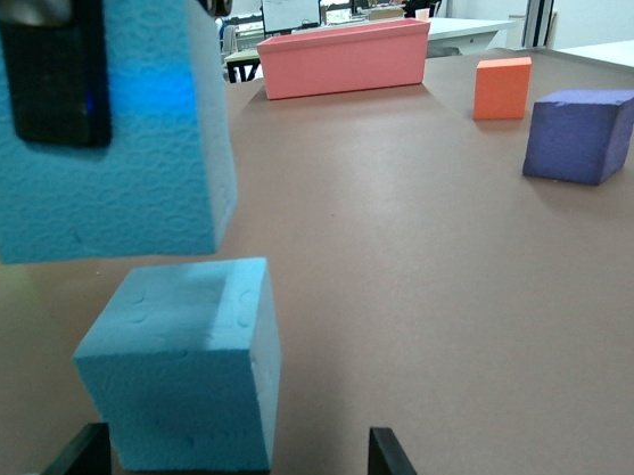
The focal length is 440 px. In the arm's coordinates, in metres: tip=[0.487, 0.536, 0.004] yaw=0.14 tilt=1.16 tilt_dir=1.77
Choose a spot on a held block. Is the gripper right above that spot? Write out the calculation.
Held block: pixel (134, 171)
Where the gripper would land: (243, 435)
Error right in the picture ≈ -0.011 m
Error up in the picture ≈ 0.001 m
Picture right, in the arm's axes = (cos(yaw), sin(yaw)) = (cos(0.14), sin(0.14)) = (0.990, 0.140)
Picture up, in the arm's axes = (-sin(yaw), cos(yaw)) = (-0.140, 0.990)
Move = error right * picture right + error up * picture up = -0.011 * (0.990, 0.140) + 0.001 * (-0.140, 0.990) = (-0.011, -0.001) m
Goal = tip + move = (0.487, 0.536) + (-0.011, -0.001) = (0.476, 0.535) m
Distance to move = sqrt((-0.011)^2 + (-0.001)^2) = 0.011 m
Lined up (within 0.02 m)? 0.011 < 0.02, so yes
